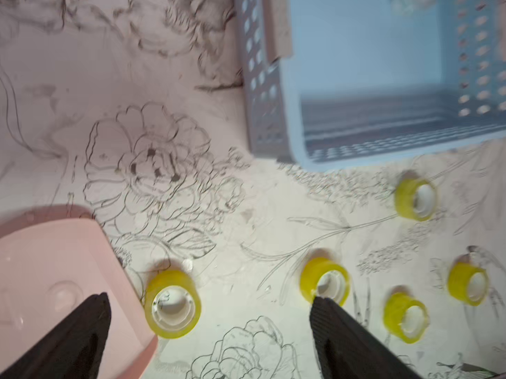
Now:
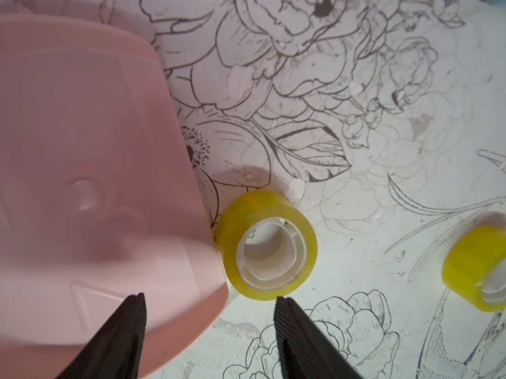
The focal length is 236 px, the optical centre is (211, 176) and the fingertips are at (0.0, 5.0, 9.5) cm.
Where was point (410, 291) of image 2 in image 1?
[286, 312]
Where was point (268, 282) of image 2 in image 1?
[178, 325]
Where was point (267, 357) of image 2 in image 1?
out of view
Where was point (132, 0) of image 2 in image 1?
[81, 198]
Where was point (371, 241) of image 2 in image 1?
[245, 284]
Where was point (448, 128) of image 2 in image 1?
[264, 212]
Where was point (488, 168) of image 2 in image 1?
[298, 225]
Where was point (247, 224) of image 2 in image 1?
[157, 293]
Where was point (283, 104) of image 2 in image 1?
[167, 224]
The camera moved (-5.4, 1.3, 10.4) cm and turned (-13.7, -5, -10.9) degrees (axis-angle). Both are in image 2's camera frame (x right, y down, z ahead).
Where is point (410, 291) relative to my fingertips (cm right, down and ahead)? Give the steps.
In image 1: (286, 312)
Lens distortion: small
Without the rotation = (286, 312) rotated by (13.7, 5, 10.9) degrees = (280, 260)
Parallax in x = 280 - 410 = -130 px
Pixels from centre = 280 - 211 = 69 px
Depth = (focal length * move right - pixels from centre * move ahead) / parallax = (236 * (-5.4) - 69 * 10.4) / (-130) = (-1274.4 - 717.6) / (-130) = -1992 / (-130) = 15.3 cm
Right of the camera ~ 12.9 cm
Down from the camera ~ 7.0 cm
From the fingertips = (right, down, depth) - fingertips = (12.9, 7.0, 15.3) - (0.0, 5.0, 9.5) = (12.9, 2.0, 5.8) cm
Between the fingers? no
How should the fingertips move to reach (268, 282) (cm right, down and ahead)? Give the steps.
In image 1: (178, 325)
Lens distortion: small
Without the rotation = (178, 325) rotated by (13.7, 5, 10.9) degrees = (182, 249)
Parallax in x = 182 - 268 = -86 px
Pixels from centre = 182 - 211 = -29 px
Depth = (focal length * move right - pixels from centre * move ahead) / parallax = (236 * (-5.4) - (-29) * 10.4) / (-86) = (-1274.4 - (-301.6)) / (-86) = -972.8 / (-86) = 11.3 cm
Right of the camera ~ 2.7 cm
Down from the camera ~ 4.8 cm
From the fingertips = (right, down, depth) - fingertips = (2.7, 4.8, 11.3) - (0.0, 5.0, 9.5) = (2.7, -0.2, 1.8) cm
Between the fingers? no
